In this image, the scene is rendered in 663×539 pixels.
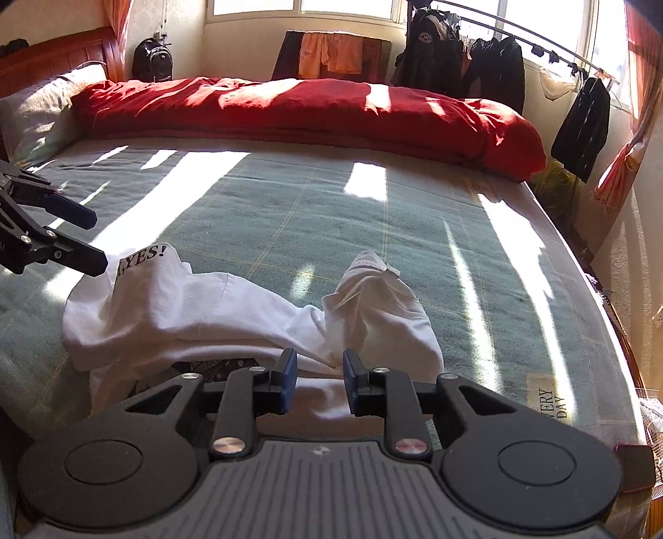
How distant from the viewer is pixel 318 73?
59.59 inches

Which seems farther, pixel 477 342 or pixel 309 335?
pixel 477 342

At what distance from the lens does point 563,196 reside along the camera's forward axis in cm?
165.8

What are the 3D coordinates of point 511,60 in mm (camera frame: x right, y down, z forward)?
(1241, -1472, 1322)

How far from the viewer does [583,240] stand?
4.912 feet

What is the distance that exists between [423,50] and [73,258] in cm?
161.5

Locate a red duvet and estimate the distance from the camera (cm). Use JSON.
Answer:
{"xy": [311, 112], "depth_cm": 75.2}

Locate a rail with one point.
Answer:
(531, 38)

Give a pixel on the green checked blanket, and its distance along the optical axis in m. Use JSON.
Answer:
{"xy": [332, 216], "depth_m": 0.510}

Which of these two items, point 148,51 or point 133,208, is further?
point 148,51

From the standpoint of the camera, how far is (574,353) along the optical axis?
0.341 metres

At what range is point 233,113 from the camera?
777 millimetres

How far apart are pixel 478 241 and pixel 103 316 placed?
57.2 centimetres

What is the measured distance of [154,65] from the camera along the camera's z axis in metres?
1.340

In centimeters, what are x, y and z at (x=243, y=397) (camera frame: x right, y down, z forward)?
(-2.1, 3.1, 8.0)

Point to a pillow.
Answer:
(37, 108)

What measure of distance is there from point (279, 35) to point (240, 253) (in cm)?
237.1

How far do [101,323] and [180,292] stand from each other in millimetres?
98

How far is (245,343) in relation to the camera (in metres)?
0.185

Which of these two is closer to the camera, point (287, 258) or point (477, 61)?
point (287, 258)

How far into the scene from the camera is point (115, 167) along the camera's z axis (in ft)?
2.172
